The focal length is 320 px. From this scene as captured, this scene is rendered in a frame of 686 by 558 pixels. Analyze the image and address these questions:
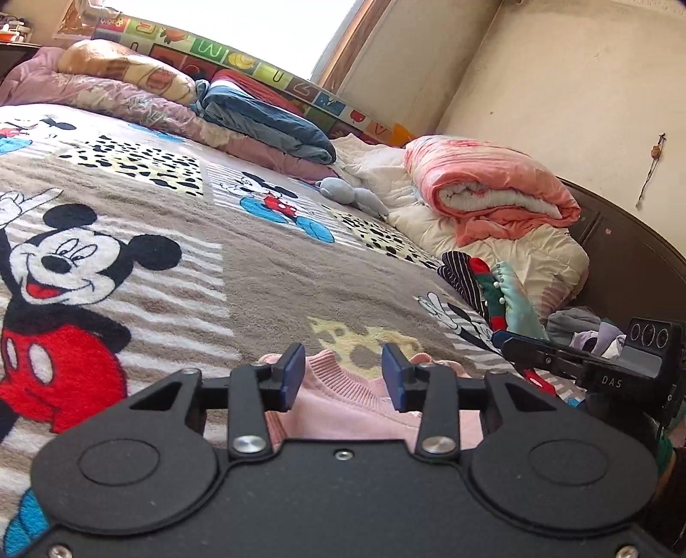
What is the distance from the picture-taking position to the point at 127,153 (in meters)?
0.48

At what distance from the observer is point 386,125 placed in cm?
169.8

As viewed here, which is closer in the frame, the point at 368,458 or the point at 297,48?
the point at 368,458

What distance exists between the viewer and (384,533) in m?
0.04

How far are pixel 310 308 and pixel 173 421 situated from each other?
0.25 meters

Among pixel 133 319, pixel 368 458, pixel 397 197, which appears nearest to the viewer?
pixel 368 458

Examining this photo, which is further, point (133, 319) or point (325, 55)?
point (325, 55)

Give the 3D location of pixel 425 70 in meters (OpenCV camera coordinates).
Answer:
(0.487, -1.245, 1.595)

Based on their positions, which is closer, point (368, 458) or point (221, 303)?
point (368, 458)

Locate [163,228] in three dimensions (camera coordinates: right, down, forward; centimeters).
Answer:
(-19.2, -5.1, 29.8)

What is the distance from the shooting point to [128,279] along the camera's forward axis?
20.3 cm

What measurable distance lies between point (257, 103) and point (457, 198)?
2.508ft

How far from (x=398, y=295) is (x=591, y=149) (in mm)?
1334

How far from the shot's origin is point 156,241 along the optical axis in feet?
0.88

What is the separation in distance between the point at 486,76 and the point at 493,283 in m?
1.69

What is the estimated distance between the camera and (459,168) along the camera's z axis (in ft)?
2.90

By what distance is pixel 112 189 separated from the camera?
31.6 cm

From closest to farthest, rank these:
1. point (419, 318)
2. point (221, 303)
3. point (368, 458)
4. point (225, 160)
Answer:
1. point (368, 458)
2. point (221, 303)
3. point (419, 318)
4. point (225, 160)

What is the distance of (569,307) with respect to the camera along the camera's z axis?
84.7 centimetres

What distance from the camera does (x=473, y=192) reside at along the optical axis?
90.1 centimetres

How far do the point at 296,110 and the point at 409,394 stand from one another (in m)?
1.54

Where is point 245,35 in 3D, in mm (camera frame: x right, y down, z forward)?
(-495, -1207, 1207)

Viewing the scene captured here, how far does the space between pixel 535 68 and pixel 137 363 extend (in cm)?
205.4
